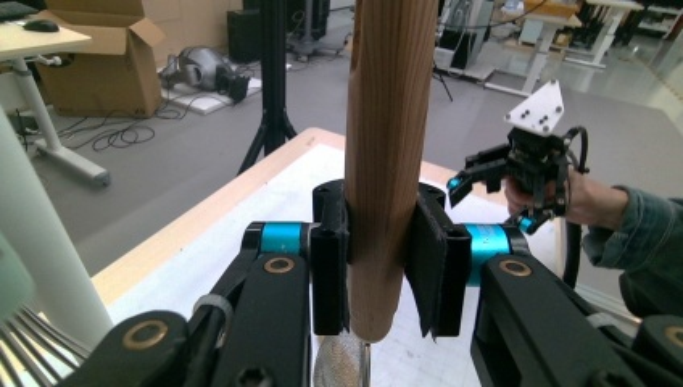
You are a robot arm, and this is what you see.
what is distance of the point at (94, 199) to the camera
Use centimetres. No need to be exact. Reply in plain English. Around 153 centimetres.
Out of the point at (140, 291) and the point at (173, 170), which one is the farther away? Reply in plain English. The point at (173, 170) is more distant.
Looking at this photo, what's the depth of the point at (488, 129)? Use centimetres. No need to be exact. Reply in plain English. It's about 259 centimetres away.
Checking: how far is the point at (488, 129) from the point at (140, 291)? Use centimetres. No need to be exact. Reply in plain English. Roughly 260 centimetres in a straight line.
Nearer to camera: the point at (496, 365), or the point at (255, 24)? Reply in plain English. The point at (496, 365) is closer.
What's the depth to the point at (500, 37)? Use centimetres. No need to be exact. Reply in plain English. About 421 centimetres.
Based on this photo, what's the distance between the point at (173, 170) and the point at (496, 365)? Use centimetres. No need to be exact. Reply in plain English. Approximately 192 centimetres.
